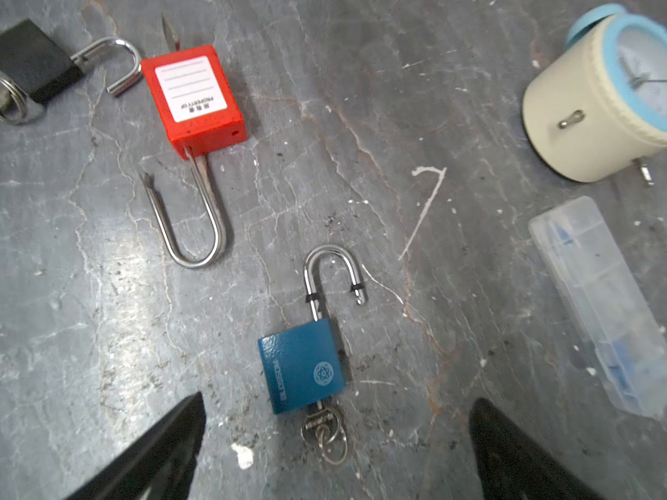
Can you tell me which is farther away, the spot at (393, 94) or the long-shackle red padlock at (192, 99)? The spot at (393, 94) is the more distant one.
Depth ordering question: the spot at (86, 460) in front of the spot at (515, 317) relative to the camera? yes
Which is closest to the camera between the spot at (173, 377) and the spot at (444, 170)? The spot at (173, 377) is nearer.
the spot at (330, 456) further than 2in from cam yes
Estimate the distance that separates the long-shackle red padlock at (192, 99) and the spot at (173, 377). They're about 5.2in apart.
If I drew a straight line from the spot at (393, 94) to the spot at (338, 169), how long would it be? They're about 2.7in apart.
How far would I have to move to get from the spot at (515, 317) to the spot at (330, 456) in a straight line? Looks like 5.3in.
